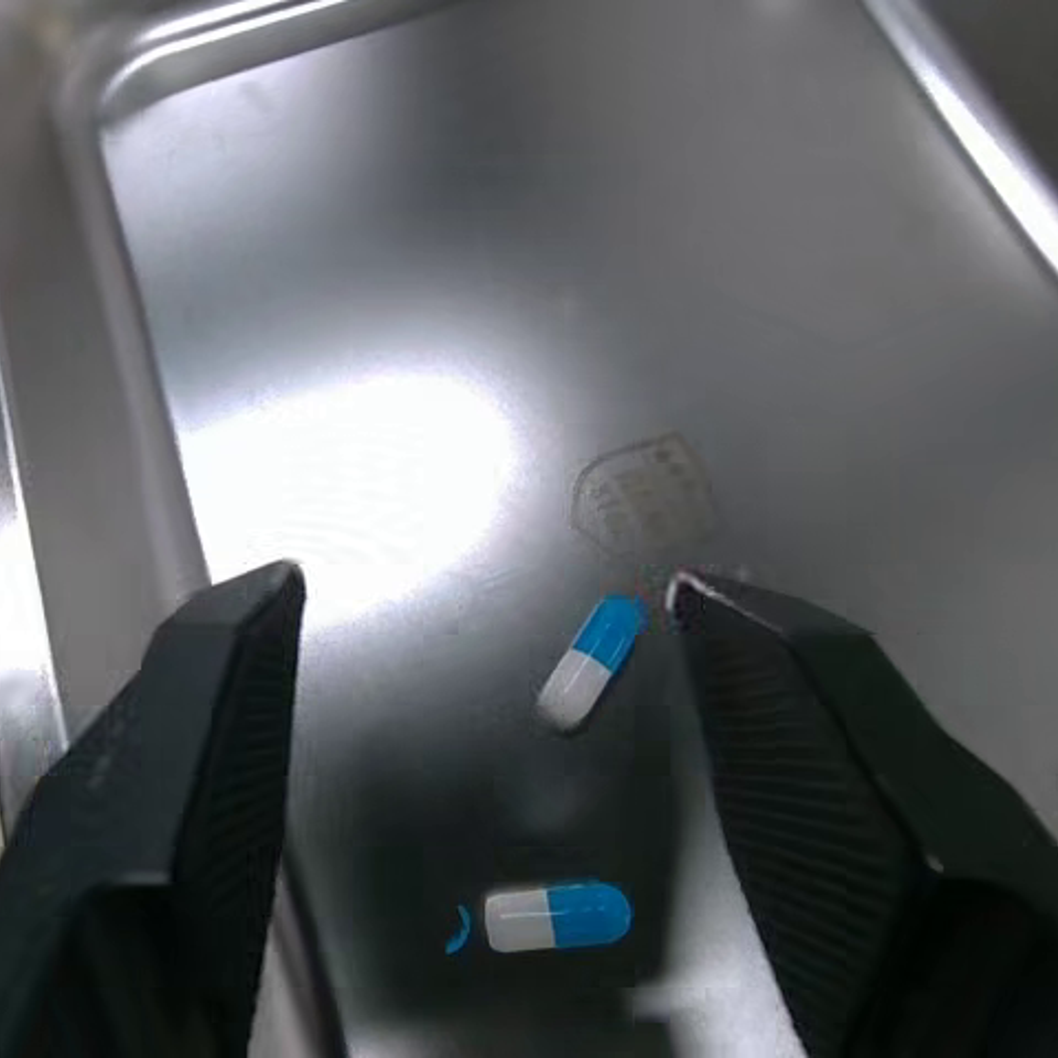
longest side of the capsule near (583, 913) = 2.0 cm
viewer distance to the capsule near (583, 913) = 11.7 cm
